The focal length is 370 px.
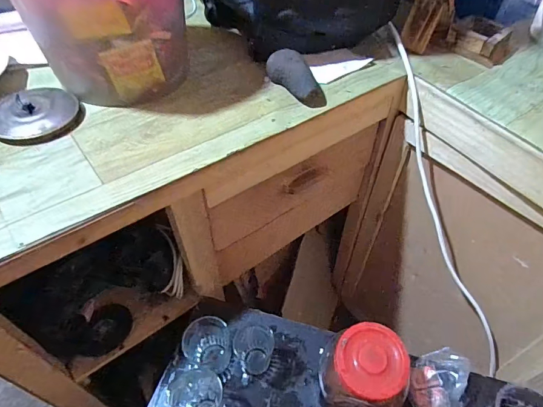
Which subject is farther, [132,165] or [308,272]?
[308,272]

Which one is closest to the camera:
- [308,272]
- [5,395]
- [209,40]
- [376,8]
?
[376,8]

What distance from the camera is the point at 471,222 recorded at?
2.426ft

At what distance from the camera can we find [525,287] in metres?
0.717

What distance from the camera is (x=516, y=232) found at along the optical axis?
2.244 feet

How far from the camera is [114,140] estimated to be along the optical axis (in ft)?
1.849

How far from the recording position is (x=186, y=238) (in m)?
0.611

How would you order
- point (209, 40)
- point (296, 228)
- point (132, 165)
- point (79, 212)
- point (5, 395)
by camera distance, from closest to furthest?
point (79, 212), point (132, 165), point (209, 40), point (296, 228), point (5, 395)

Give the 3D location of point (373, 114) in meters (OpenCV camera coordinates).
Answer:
(0.201, -0.175, 0.723)

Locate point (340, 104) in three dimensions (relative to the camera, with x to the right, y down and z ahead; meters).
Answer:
(0.118, -0.169, 0.631)

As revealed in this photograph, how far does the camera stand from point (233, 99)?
646mm

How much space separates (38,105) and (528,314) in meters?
0.959

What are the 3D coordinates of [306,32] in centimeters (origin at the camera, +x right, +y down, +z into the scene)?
(6.6, -31.3, 68.1)

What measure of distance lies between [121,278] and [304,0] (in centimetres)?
57.2

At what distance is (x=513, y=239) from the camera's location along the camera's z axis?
69.7cm

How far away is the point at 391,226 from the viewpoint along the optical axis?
961 mm

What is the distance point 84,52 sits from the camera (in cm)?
57.0

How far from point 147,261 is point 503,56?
0.819 meters

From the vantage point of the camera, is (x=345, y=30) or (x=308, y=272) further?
(x=308, y=272)

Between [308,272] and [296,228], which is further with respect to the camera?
[308,272]

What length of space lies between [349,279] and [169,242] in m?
0.696

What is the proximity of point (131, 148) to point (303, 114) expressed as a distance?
266 millimetres

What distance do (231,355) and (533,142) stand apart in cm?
61.2
